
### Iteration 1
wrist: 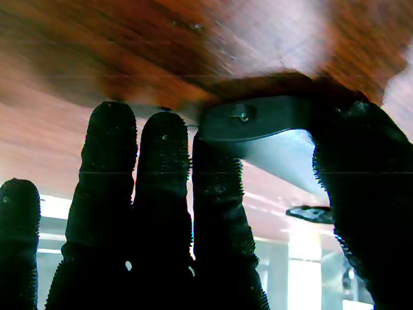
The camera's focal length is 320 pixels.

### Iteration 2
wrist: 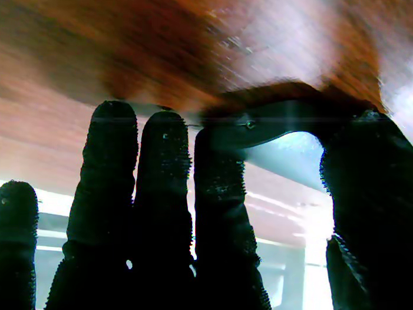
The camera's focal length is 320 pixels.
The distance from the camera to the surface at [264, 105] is 0.102 m.
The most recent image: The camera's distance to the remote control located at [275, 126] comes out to 0.101 m.
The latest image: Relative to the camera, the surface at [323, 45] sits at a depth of 0.076 m.
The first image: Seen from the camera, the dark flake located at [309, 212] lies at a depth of 0.288 m.
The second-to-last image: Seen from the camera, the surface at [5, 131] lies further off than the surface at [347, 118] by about 0.078 m.
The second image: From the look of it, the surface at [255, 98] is 0.101 m from the camera.
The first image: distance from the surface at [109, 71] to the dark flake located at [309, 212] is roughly 0.237 m
